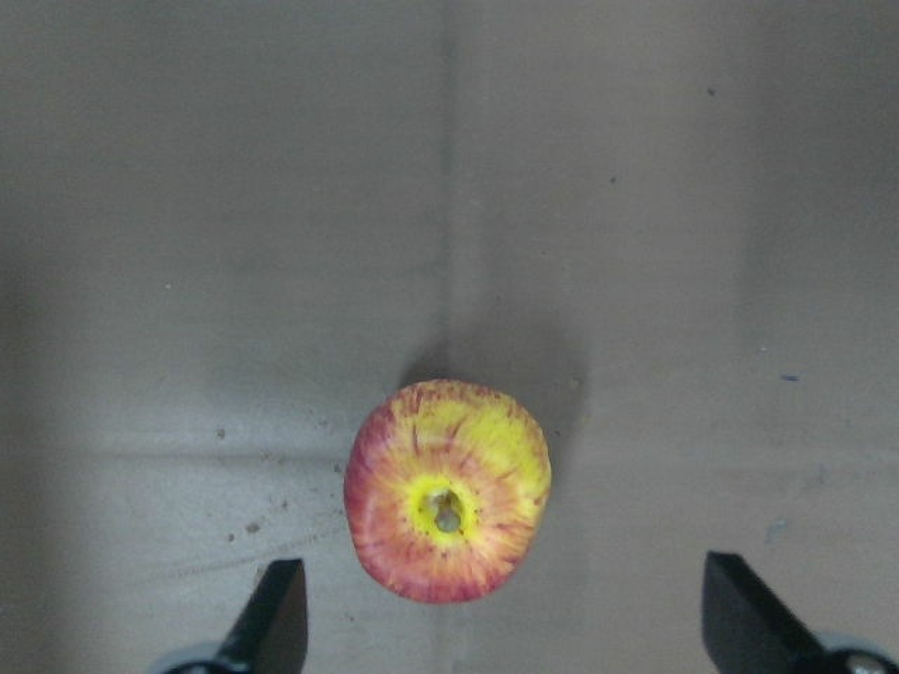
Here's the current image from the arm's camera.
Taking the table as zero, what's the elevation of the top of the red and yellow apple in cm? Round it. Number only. 6
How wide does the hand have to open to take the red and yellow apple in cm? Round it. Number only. 6
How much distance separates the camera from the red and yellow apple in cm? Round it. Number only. 19
